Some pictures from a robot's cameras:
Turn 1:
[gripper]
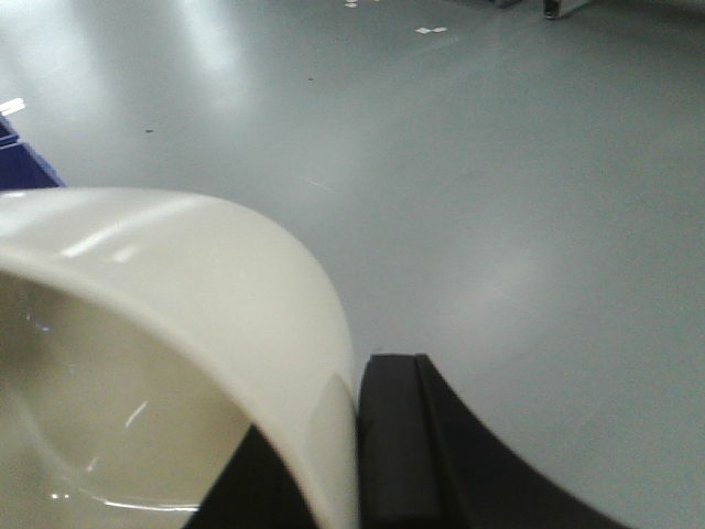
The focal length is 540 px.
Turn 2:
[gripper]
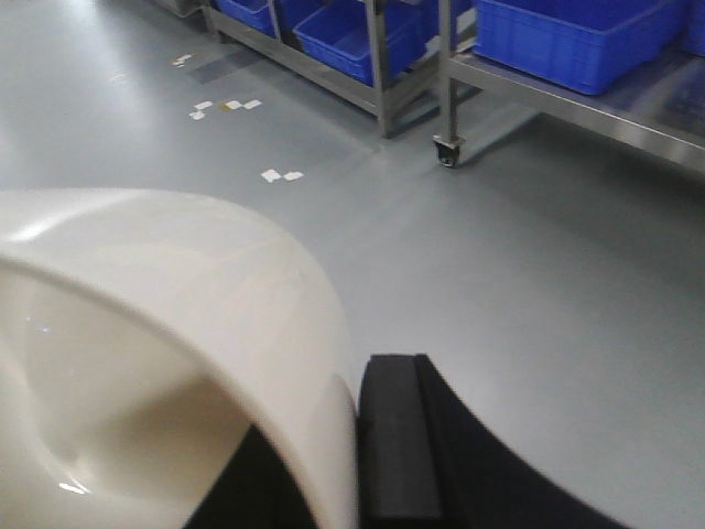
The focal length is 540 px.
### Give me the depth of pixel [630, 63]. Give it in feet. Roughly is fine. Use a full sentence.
Seen from the camera, pixel [630, 63] lies at a depth of 4 ft.

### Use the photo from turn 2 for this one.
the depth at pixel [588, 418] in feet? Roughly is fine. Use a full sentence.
In camera coordinates, pixel [588, 418] has a depth of 4 ft.

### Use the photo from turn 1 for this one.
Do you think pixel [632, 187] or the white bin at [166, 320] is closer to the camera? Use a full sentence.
Between pixel [632, 187] and the white bin at [166, 320], the one more in the foreground is the white bin at [166, 320].

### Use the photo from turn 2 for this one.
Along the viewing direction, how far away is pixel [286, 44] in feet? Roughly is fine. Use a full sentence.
Pixel [286, 44] has a depth from the camera of 7 ft.

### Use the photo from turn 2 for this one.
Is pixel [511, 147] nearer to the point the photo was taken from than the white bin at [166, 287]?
No.

